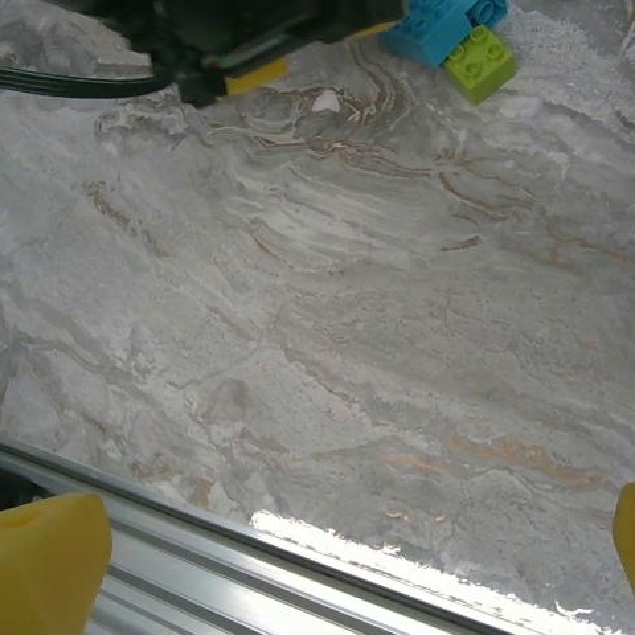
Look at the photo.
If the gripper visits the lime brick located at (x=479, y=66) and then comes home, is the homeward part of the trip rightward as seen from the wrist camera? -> No
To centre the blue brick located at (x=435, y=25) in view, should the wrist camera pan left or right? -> Right
